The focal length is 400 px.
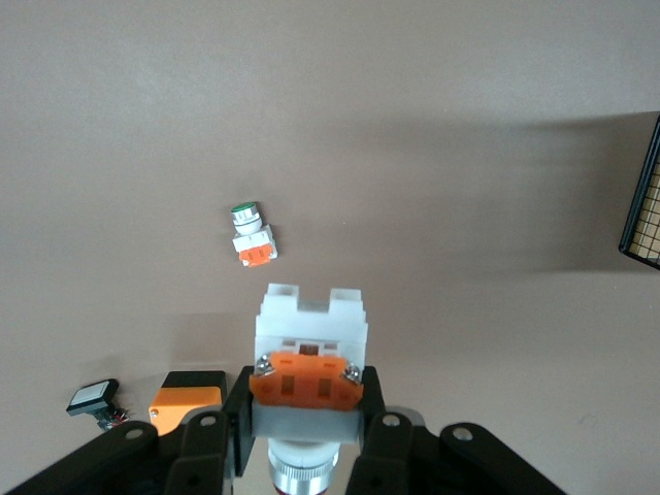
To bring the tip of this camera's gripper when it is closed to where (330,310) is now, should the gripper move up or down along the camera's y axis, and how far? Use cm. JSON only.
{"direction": "up", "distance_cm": 4.2}

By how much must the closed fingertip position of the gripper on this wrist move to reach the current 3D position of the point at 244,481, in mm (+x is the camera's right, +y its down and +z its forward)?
(-114, 261, 394)

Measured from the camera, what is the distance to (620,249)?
465 mm

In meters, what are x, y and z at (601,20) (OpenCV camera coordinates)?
(0.261, -0.225, 0.385)

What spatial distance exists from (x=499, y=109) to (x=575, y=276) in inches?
8.80

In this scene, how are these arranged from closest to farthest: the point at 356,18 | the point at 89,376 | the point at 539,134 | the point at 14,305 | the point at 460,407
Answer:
the point at 356,18
the point at 539,134
the point at 14,305
the point at 89,376
the point at 460,407

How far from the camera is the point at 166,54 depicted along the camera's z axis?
37.5cm

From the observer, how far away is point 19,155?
39.8 centimetres

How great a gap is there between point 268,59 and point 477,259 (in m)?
0.311

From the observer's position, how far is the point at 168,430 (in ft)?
1.451

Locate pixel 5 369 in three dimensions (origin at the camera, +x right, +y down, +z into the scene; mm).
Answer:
(-395, 142, 478)

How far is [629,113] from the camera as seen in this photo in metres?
0.416

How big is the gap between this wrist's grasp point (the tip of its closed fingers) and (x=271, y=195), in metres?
0.294

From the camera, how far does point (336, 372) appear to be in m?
0.133

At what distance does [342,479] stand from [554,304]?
0.374 m

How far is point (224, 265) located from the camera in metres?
0.449

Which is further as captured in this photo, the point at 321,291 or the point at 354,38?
the point at 321,291

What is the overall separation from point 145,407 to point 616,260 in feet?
1.995

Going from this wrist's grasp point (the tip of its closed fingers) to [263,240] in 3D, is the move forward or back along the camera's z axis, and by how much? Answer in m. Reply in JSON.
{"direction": "forward", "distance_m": 0.247}

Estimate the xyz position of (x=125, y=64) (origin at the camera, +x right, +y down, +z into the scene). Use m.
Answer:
(-0.198, -0.178, 0.377)

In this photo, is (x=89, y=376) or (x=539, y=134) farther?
(x=89, y=376)

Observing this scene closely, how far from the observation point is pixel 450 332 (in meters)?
0.493

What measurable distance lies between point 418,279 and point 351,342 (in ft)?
1.113

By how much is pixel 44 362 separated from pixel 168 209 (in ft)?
0.833

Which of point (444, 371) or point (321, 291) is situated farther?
point (444, 371)

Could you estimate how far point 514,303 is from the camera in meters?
0.484

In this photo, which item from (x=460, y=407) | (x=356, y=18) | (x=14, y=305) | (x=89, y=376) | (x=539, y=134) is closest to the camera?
(x=356, y=18)
